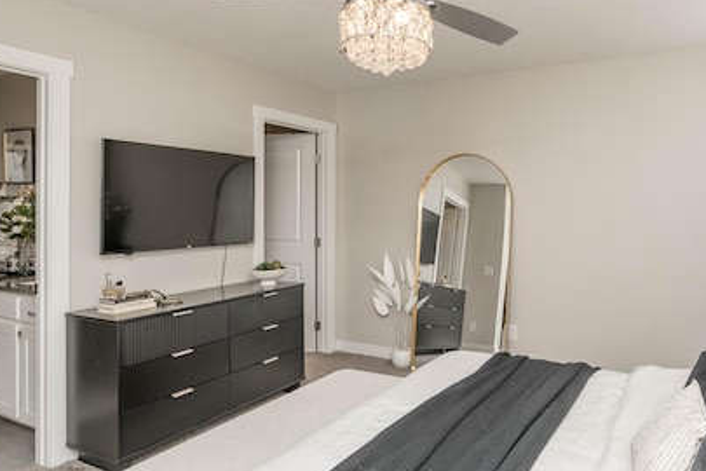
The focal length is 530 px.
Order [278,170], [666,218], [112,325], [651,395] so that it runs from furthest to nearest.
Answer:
[278,170]
[666,218]
[112,325]
[651,395]

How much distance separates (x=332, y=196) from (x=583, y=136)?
7.68ft

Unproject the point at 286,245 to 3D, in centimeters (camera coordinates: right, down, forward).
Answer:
(-60, 7, 521)

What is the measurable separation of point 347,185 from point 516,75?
1.89m

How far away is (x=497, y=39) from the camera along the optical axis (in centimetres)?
202

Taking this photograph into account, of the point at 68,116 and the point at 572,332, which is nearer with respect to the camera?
the point at 68,116

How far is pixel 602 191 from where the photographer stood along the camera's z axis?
3.83 metres

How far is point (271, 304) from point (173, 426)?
38.0 inches

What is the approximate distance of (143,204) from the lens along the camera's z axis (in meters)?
3.46

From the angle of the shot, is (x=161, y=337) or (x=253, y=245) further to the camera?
(x=253, y=245)

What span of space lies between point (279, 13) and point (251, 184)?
148 cm

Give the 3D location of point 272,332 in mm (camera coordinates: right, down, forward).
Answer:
(-540, 664, 3927)

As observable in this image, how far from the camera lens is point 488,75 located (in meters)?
4.26

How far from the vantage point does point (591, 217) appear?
3883mm

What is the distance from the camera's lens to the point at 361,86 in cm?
482

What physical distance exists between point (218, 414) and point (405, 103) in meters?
2.88

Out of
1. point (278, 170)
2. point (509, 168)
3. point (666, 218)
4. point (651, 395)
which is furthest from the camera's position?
point (278, 170)

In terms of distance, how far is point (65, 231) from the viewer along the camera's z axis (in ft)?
10.4

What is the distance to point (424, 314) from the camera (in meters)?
4.64

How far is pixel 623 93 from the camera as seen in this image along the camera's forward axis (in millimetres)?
3680

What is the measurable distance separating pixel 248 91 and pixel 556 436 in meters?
3.36

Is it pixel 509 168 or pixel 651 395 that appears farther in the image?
pixel 509 168

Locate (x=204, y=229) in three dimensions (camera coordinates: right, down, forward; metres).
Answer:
(-1.00, -0.06, 3.84)
